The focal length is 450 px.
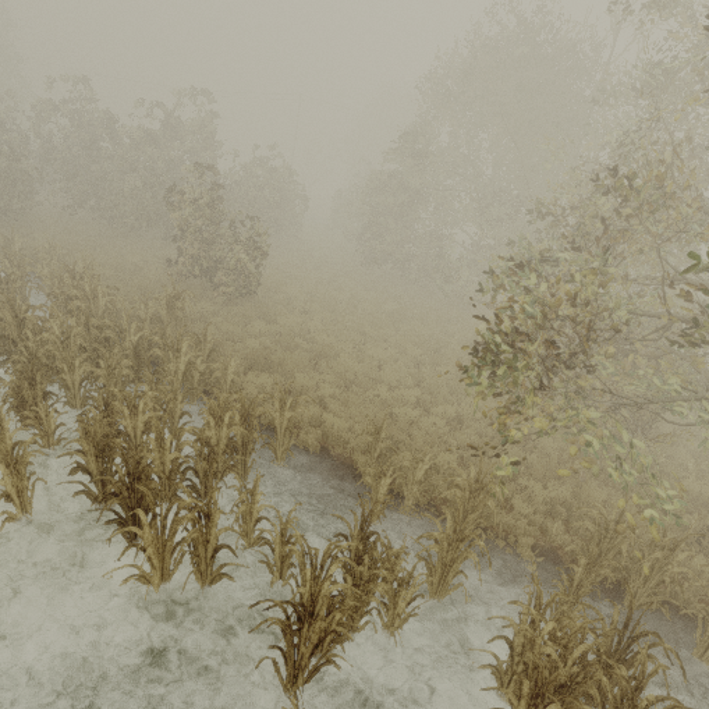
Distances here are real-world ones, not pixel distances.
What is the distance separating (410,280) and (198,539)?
19.9 m

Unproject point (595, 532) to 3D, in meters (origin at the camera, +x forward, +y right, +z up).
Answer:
(6.74, 3.46, -2.55)

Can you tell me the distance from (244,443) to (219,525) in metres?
1.32

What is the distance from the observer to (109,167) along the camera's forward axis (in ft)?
68.9

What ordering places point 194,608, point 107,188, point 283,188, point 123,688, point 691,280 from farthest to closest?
point 283,188
point 107,188
point 691,280
point 194,608
point 123,688

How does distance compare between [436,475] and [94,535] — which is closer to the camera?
[94,535]

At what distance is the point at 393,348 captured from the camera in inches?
569

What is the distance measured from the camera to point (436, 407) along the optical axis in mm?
11189

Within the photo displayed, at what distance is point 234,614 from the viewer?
595cm

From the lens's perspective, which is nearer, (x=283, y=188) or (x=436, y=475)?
(x=436, y=475)

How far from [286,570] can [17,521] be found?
3926 millimetres

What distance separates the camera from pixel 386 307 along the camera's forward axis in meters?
18.3

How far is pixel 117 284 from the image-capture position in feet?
48.6

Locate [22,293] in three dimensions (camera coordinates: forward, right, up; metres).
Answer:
(12.47, -9.68, 1.81)

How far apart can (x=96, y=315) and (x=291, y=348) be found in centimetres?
512

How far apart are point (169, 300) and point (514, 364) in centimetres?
864

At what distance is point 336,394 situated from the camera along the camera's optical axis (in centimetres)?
1073

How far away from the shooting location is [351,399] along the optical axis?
394 inches

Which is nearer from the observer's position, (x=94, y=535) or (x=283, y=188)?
(x=94, y=535)

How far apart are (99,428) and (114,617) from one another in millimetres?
2785

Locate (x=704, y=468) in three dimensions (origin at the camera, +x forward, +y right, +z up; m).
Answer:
(10.28, 7.63, -2.47)

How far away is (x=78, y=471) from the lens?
7.12m

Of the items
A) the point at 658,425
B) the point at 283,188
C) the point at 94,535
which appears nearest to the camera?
the point at 94,535
